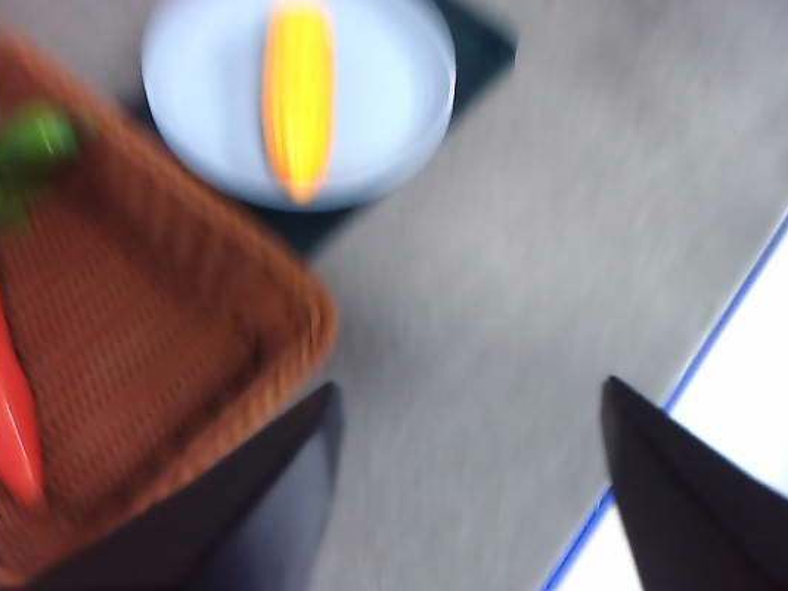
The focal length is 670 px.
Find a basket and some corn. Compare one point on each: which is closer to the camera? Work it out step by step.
Basket: at (168, 325), depth ~ 39.1 cm
Corn: at (300, 52), depth ~ 46.5 cm
Depths: 39.1 < 46.5
Closer: basket
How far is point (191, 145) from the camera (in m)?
0.441
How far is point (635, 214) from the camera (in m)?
0.486
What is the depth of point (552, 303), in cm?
44.7
